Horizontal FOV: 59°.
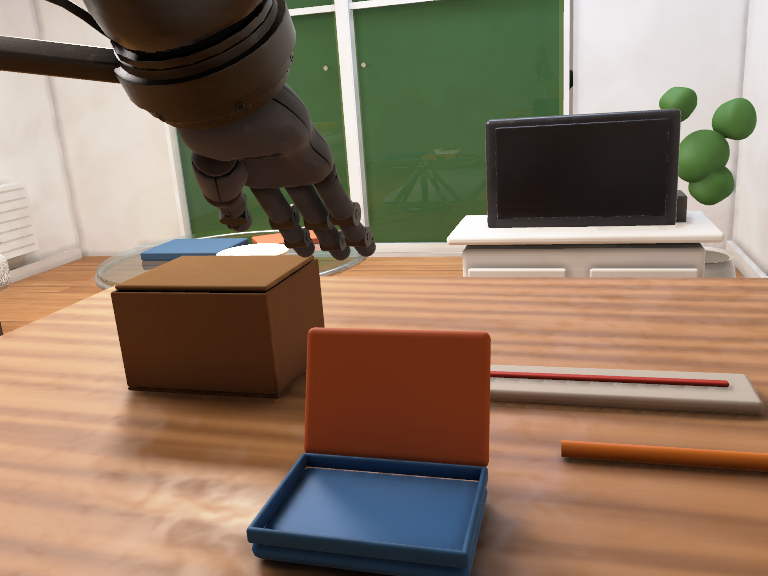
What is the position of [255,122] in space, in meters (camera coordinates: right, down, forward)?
(-0.048, -0.061, 0.253)

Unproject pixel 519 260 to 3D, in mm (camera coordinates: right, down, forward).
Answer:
(502, -102, 2529)

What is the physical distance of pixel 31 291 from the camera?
13.617 feet

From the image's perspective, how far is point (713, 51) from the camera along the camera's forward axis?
3.650m

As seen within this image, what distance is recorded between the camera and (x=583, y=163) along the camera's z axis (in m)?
2.472

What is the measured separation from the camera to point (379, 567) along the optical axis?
0.379 m

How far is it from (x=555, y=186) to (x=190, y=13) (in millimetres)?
2435

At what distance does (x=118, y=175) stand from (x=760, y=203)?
401.2 cm

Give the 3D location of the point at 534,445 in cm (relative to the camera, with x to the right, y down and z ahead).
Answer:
(11.3, 11.8, 51.1)

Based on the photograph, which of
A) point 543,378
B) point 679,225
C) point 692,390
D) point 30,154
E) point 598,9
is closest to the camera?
point 692,390

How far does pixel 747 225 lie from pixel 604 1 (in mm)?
1425

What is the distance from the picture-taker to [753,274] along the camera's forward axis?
3260 millimetres

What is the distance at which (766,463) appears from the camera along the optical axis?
17.77 inches

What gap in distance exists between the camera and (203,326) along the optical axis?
620 millimetres

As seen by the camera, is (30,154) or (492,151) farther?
(30,154)

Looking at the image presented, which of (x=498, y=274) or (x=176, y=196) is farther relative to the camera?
(x=176, y=196)

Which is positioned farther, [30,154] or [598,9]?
[30,154]

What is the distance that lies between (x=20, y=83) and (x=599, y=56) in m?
3.673

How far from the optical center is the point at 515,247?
8.359 feet

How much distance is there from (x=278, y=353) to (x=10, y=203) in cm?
431.7

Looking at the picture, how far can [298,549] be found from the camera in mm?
393

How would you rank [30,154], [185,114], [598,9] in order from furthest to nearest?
[30,154] → [598,9] → [185,114]

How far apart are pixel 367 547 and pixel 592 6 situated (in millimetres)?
3935
